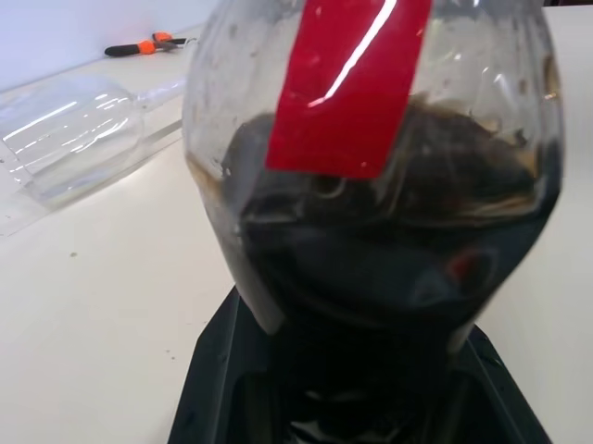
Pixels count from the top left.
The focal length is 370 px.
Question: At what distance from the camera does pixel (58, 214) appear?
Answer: Depth: 0.235 m.

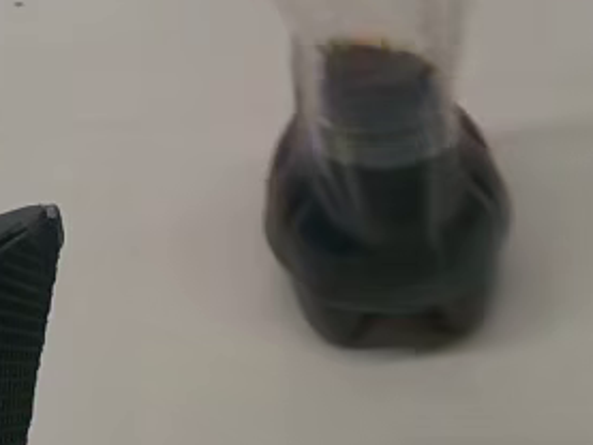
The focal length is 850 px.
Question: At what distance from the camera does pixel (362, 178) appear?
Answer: Depth: 0.190 m.

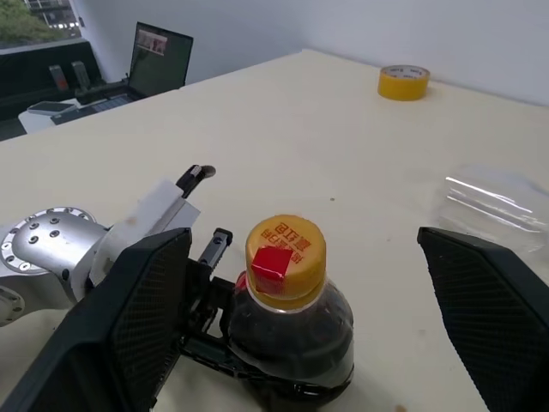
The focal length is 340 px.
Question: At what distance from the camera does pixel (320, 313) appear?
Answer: Depth: 0.146 m.

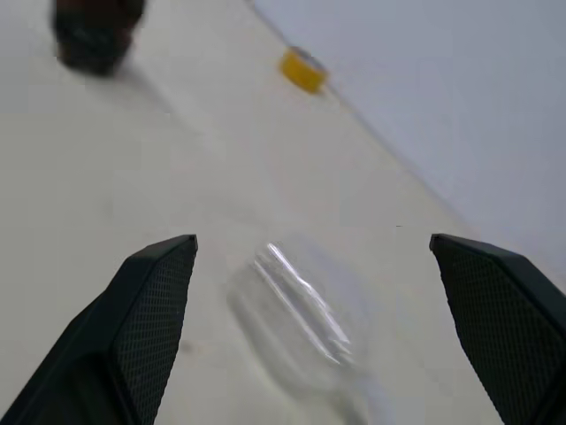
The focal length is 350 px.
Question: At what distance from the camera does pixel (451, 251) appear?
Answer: Depth: 0.091 m.

